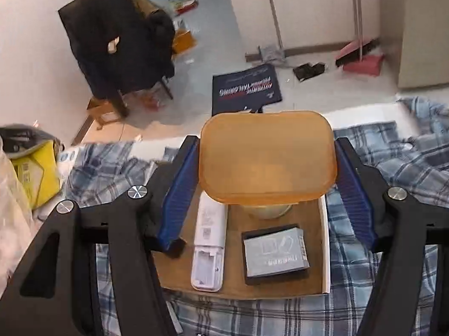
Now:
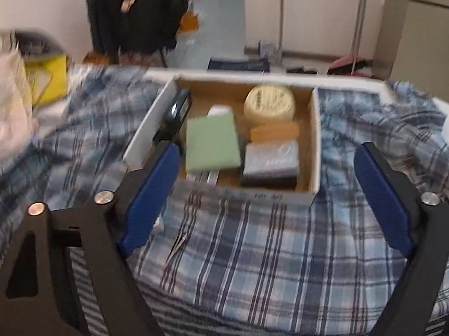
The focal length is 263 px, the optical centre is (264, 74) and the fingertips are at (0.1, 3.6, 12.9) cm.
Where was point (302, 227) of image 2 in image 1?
[320, 316]
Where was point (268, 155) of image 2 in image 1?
[269, 253]
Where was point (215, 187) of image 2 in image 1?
[221, 291]
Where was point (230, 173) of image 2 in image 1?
[235, 269]
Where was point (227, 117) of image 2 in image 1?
[220, 208]
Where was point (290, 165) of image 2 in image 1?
[296, 262]
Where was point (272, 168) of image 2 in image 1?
[277, 269]
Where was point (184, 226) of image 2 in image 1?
[200, 327]
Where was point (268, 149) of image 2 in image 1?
[268, 246]
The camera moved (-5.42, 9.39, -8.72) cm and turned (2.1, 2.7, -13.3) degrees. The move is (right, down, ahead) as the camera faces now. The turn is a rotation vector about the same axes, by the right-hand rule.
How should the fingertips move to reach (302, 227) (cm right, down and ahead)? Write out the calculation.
Same point in image 1: (320, 316)
Lens distortion: too large to triangulate
Depth ≈ 26.1 cm
Right of the camera ≈ 4.3 cm
Down from the camera ≈ 17.5 cm
From the fingertips = (right, down, depth) − fingertips = (4.3, 17.5, 26.1) − (0.1, 3.6, 12.9) = (4.2, 13.9, 13.2) cm
Is that point where the fingertips would close? no
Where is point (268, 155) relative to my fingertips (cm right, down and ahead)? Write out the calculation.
Same point in image 1: (269, 253)
Lens distortion: too large to triangulate
Depth ≈ 30.9 cm
Right of the camera ≈ 0.5 cm
Down from the camera ≈ 9.9 cm
From the fingertips = (right, down, depth) − fingertips = (0.5, 9.9, 30.9) − (0.1, 3.6, 12.9) = (0.4, 6.3, 18.0) cm
Is that point where the fingertips would close? no
